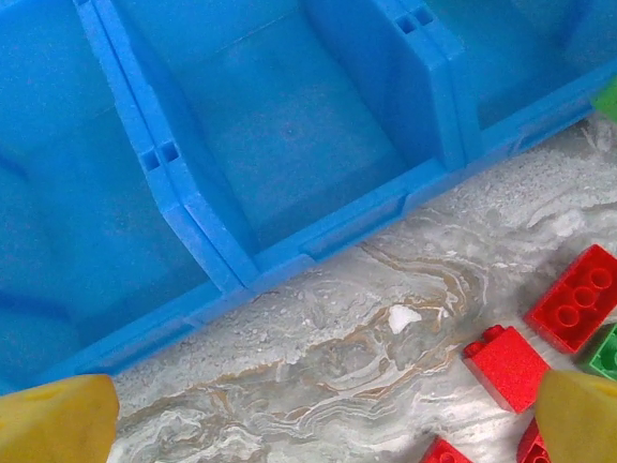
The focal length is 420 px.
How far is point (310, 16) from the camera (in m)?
0.36
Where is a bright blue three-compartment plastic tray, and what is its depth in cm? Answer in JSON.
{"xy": [261, 90], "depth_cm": 35.4}
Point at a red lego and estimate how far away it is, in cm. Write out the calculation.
Location: (592, 286)
Opposite edges: (546, 339), (616, 259)
Apparent size = sqrt((616 - 546)^2 + (339 - 259)^2) = 106 px
Real size: about 6.6 cm
Depth = focal length * real size / apparent size = 420 * 6.6 / 106 = 26.2 cm
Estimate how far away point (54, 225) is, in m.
0.34
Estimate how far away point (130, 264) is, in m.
0.32
